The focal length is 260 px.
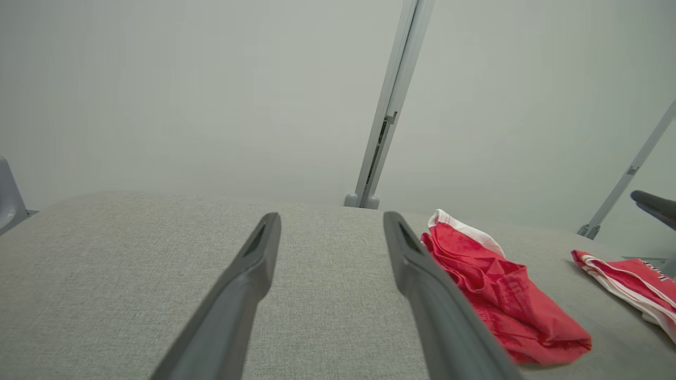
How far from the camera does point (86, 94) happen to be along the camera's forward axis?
59.1cm

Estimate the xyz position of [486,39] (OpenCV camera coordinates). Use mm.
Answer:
(390, -420, 657)

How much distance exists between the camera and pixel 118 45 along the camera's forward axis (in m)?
0.556

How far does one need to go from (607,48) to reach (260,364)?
45.11 inches

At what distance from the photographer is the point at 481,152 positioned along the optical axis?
0.813 meters

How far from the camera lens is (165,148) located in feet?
2.223

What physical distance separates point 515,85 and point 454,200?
1.263ft

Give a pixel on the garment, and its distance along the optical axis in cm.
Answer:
[497, 295], 23.6 cm

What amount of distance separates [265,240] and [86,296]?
0.813 feet

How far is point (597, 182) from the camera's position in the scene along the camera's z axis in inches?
36.88

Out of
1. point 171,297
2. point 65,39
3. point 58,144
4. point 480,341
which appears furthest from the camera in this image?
point 58,144

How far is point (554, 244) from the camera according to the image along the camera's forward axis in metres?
0.499

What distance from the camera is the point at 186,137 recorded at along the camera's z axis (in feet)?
2.206

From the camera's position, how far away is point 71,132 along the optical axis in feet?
2.049

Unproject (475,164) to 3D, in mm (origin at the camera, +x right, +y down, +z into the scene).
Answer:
(449, -113, 833)

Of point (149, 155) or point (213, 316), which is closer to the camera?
point (213, 316)

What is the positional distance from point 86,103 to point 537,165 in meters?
1.327

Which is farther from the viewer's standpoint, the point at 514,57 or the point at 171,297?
the point at 514,57
